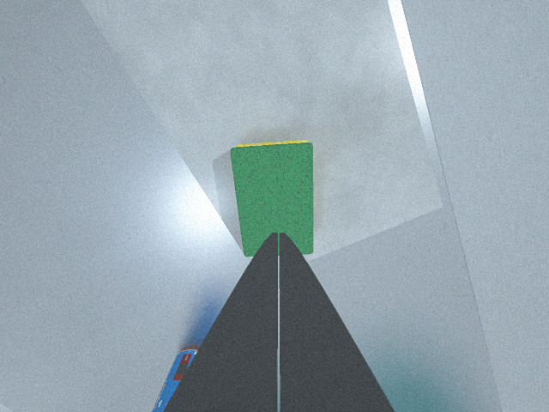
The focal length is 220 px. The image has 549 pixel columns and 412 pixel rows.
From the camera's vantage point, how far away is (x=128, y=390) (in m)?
0.363

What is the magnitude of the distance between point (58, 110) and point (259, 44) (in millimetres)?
203

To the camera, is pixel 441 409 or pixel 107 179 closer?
pixel 107 179

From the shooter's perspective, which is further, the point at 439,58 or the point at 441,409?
the point at 439,58

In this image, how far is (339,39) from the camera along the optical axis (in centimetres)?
18.9

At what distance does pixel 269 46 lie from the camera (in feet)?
0.629

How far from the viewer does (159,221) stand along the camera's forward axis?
25.3cm

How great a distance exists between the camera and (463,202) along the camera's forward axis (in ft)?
3.730

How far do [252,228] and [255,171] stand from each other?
57 millimetres

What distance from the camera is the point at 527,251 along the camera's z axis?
1.229m

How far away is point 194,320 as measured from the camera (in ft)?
1.003

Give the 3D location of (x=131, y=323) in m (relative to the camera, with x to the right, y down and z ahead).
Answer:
(-0.201, 0.164, 0.310)

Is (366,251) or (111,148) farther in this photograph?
(366,251)

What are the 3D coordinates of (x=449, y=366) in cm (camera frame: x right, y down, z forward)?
(25.7, 23.7, 32.6)

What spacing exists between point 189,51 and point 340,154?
167mm

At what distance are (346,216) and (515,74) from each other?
129.5 cm

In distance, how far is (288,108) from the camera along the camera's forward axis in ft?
0.684
